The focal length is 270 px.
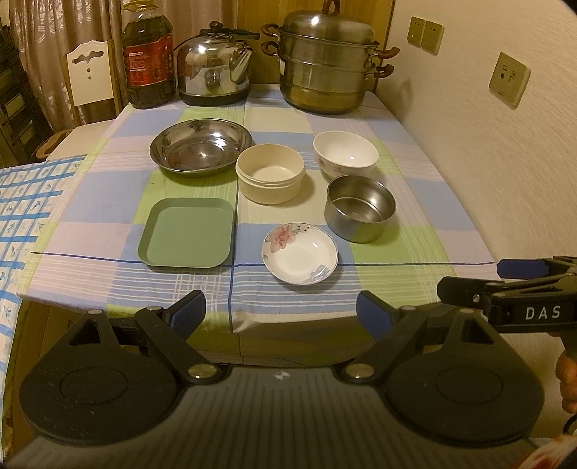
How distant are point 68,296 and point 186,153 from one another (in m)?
0.365

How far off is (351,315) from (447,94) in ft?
1.841

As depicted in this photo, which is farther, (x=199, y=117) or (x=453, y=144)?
(x=199, y=117)

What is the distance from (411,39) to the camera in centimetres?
58.1

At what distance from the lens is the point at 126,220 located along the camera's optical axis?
1.328 ft

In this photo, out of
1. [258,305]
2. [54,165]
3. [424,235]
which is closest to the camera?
[258,305]

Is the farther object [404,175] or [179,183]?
[404,175]

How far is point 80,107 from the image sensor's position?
4.853 feet

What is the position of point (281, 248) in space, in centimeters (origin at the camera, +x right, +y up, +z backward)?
(0.0, -3.0, -38.6)

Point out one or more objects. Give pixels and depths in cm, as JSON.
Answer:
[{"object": "wide steel plate", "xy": [200, 147], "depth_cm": 54.6}, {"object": "small floral dish", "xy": [300, 251], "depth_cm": 38.4}, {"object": "steel bowl", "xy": [360, 207], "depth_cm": 45.5}, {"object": "cream round bowl", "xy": [271, 173], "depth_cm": 50.5}, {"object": "chair", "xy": [90, 72], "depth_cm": 110.0}, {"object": "oil bottle", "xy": [148, 54], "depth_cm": 56.2}]

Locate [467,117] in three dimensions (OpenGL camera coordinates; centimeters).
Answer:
(40.5, 24.0, -44.4)

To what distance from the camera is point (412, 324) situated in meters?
0.080

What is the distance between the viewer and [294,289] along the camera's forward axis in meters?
0.348

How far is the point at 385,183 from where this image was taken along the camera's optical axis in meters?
0.512

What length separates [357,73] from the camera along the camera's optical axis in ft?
1.968

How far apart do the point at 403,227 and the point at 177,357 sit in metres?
0.443

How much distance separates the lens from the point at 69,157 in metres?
1.030

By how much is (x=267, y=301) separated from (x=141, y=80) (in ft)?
2.301
